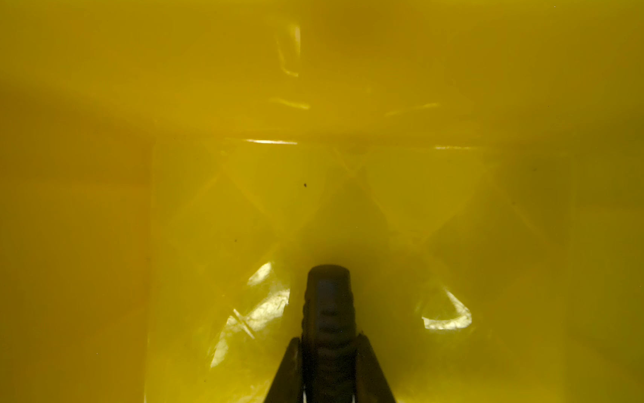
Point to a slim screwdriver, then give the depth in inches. not found
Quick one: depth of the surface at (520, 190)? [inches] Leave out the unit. 3.5
